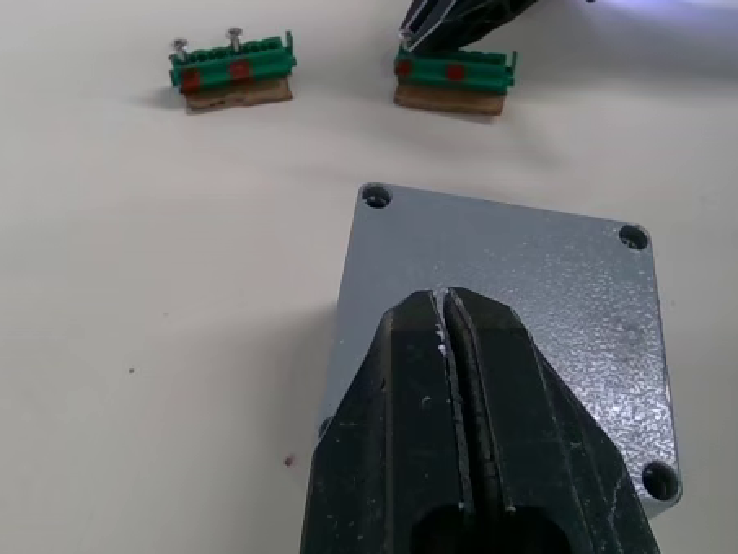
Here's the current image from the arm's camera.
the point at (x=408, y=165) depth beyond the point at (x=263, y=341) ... 47mm.
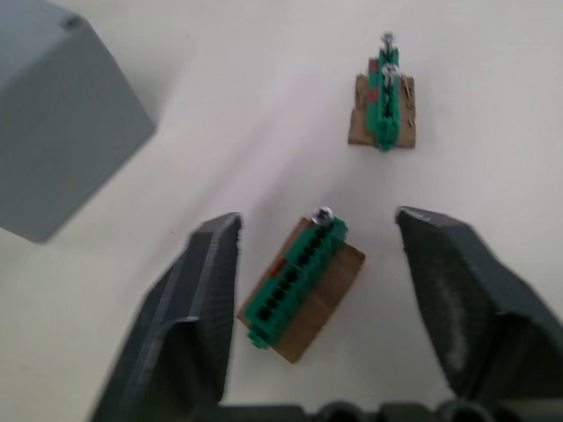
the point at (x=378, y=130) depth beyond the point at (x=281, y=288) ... 28mm.
